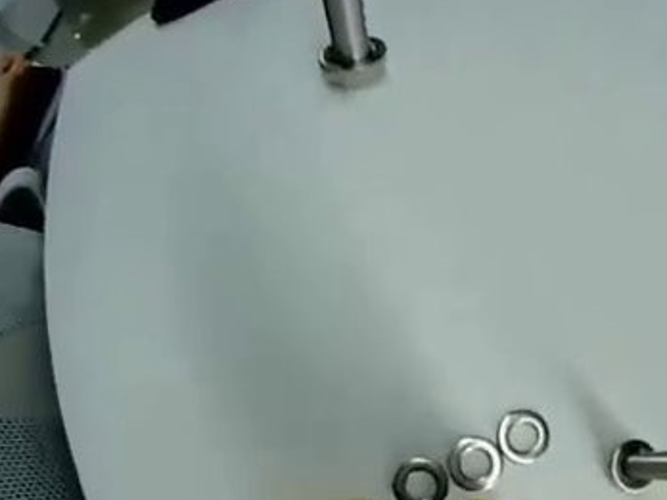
[request] Could you estimate how far the round white table at 240,253 is from the camera in cm?
[reply] roughly 17.8 cm
[request] Are the camera and the surface at 470,387 separated by more than 8 cm?
[reply] yes
[request] How far from the camera would you say the surface at 531,159 is in cm?
[reply] roughly 17.1 cm
[request] Is it the case that the surface at 108,234 lies farther from the camera than the surface at 587,142?
[reply] yes
[request] At what distance from the camera does the surface at 92,431 appear in cm?
[reply] roughly 15.5 cm
